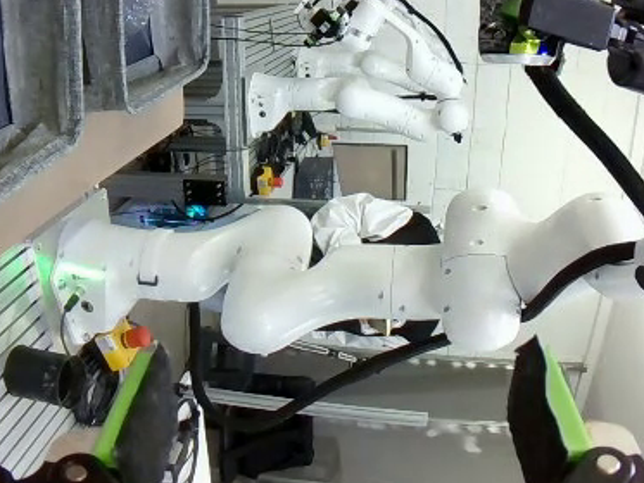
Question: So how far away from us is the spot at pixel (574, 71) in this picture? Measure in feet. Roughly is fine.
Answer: 10

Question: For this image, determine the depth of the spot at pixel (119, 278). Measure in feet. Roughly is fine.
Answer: 3

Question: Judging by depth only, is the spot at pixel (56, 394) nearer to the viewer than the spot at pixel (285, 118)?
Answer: yes

